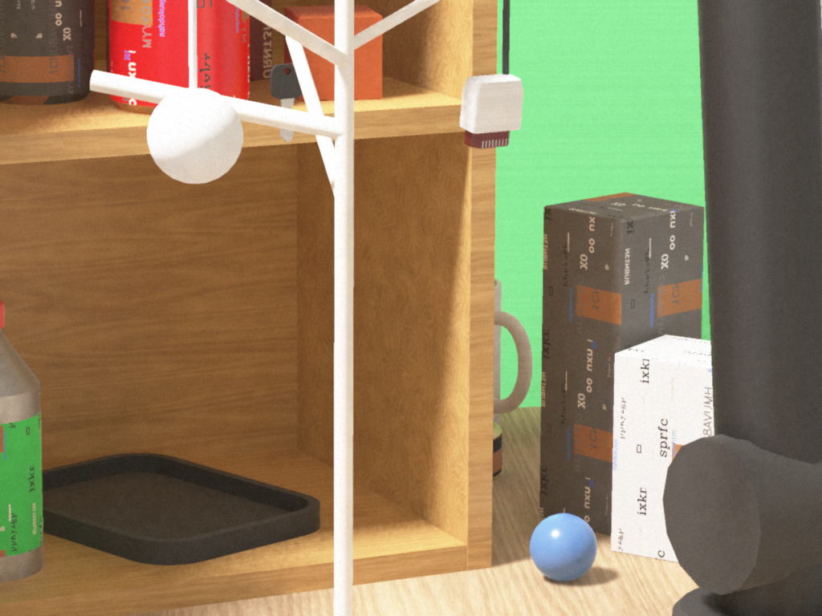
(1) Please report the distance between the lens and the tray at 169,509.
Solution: 2.15 metres.
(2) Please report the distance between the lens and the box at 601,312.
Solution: 2.14 metres.
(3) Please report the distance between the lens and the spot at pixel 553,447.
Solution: 2.19 metres.
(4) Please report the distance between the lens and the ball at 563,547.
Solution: 2.05 metres.
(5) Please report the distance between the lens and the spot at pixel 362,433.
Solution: 2.21 metres.
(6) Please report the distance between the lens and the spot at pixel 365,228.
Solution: 2.18 metres.
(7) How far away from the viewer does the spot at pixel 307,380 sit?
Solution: 2.28 metres.
